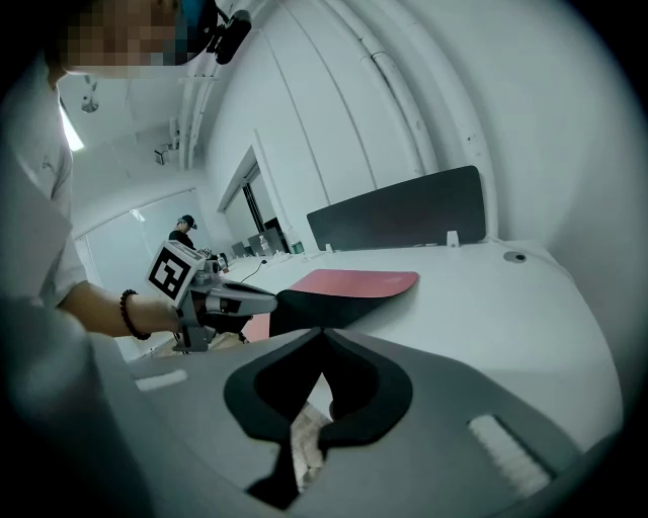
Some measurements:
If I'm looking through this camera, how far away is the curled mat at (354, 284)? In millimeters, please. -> 463
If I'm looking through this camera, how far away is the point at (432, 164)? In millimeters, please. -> 425
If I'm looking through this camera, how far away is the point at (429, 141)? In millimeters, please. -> 403
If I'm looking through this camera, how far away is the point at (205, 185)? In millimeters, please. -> 2373
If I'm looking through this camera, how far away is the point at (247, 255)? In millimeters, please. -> 2082
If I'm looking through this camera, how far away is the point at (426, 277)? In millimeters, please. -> 362
